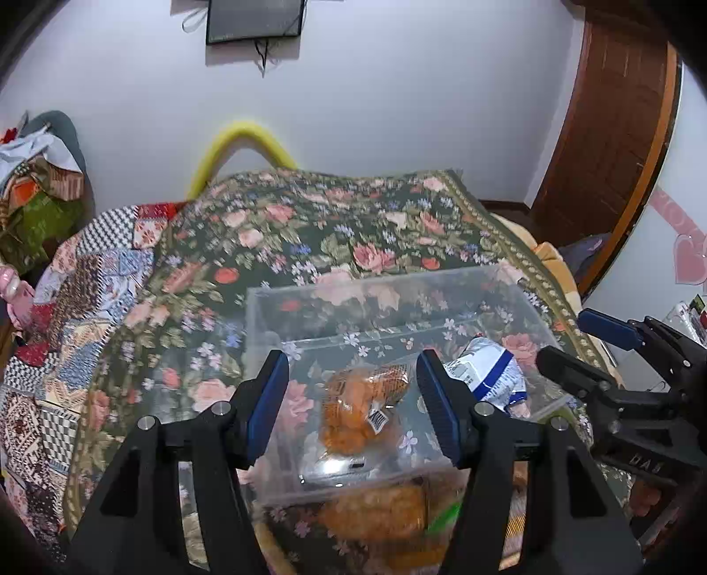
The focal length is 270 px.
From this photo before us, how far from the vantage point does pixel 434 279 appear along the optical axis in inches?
9.69

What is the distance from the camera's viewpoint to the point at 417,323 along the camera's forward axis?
0.959 feet

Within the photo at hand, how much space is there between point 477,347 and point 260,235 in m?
0.29

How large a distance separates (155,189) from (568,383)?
154.6 cm

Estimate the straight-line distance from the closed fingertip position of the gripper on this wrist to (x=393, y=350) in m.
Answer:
0.14

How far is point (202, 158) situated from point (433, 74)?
1.23 meters

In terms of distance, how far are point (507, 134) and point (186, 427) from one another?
2018 millimetres

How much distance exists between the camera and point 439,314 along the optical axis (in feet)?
0.97

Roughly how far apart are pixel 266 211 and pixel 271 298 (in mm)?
216

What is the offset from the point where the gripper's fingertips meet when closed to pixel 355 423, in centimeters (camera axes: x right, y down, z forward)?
(0.1, 6.1, 4.1)

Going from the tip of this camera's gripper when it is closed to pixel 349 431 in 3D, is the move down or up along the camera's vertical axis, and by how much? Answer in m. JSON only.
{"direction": "down", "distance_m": 0.069}

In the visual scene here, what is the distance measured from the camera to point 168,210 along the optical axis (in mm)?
596

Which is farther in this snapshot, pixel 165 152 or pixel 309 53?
pixel 165 152

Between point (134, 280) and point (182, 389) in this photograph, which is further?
point (134, 280)

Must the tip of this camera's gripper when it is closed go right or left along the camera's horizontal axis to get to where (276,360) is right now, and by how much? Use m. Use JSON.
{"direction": "left", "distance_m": 0.032}

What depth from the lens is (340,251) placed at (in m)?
0.34

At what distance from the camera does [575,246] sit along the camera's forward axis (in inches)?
50.23

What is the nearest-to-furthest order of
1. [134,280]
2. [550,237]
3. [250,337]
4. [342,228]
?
[250,337], [342,228], [134,280], [550,237]

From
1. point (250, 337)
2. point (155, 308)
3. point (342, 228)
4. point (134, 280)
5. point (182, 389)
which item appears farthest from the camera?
point (134, 280)

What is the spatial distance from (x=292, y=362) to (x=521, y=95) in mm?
1973

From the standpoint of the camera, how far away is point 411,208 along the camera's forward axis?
485 millimetres

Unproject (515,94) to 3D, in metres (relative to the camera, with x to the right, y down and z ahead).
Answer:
(1.017, -1.215, 1.179)

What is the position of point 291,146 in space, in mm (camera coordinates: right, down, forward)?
(-306, -671, 1168)

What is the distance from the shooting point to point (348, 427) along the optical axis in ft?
0.57

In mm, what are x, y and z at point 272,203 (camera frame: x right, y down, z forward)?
(-129, -128, 399)

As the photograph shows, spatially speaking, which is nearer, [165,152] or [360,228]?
[360,228]

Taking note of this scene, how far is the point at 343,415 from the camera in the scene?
6.96 inches
